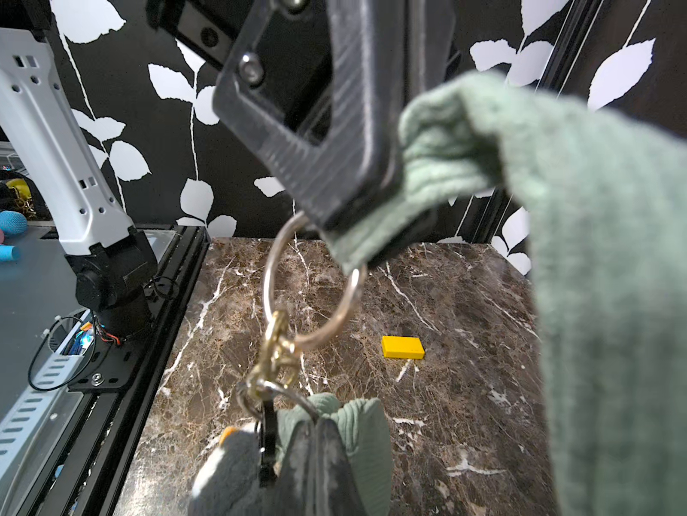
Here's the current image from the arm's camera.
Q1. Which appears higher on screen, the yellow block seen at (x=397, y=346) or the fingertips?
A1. the yellow block seen at (x=397, y=346)

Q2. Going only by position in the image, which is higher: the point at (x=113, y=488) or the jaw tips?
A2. the jaw tips

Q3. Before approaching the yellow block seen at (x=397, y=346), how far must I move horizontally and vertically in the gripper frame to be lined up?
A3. 12.7 cm to the right / 21.1 cm down

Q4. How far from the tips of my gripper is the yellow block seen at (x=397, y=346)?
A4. 37.2 cm

